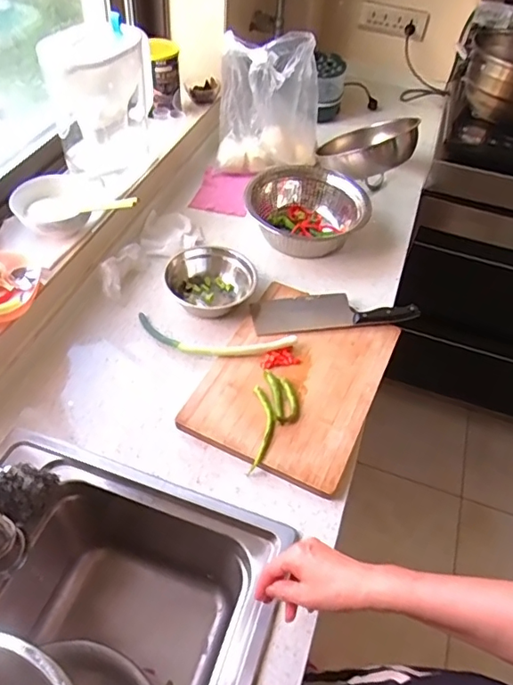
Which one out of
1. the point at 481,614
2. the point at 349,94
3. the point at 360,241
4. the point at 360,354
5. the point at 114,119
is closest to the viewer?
the point at 481,614

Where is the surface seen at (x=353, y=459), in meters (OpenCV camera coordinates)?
(0.142, 0.172, 0.773)

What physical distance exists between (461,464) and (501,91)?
1.069 meters

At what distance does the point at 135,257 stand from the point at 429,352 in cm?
101.0

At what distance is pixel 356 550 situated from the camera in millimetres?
1536

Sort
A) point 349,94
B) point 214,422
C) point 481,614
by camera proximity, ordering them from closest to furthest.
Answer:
point 481,614 < point 214,422 < point 349,94

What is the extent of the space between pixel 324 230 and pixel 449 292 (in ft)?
1.684

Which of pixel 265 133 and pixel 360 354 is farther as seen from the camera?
pixel 265 133

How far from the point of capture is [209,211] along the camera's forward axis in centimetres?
114.7

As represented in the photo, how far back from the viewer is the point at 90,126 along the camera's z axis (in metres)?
0.951

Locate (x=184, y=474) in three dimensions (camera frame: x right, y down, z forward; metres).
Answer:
(-0.102, 0.188, 0.747)

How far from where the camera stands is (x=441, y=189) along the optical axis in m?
1.252

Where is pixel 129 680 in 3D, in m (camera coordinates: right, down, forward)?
(-0.169, 0.449, 0.700)

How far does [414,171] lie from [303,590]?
107.5 centimetres

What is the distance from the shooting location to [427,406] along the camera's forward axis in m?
1.796

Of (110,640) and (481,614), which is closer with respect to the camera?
(481,614)

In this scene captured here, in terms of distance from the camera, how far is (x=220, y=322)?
925 mm

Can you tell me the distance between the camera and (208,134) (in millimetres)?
1219

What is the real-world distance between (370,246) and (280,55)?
0.465m

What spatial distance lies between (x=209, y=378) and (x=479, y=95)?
952mm

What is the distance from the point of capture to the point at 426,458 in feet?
5.466

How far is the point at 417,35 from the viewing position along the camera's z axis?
1.573 m

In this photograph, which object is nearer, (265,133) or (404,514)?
(265,133)
